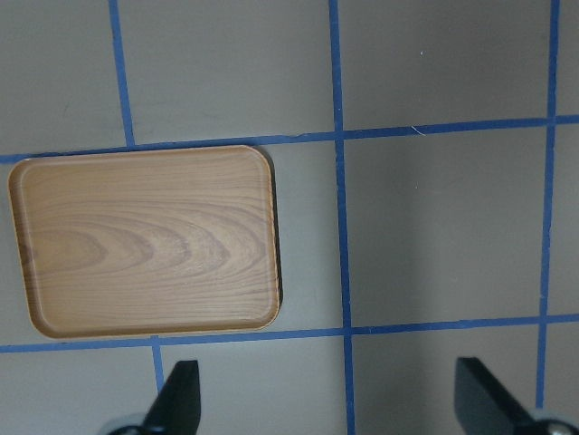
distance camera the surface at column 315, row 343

52.6 cm.

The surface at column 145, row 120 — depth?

48.2 cm.

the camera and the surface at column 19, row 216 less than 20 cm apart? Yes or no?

No.

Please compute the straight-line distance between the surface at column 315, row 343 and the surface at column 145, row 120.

33.7 cm.

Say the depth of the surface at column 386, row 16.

45.9 cm.

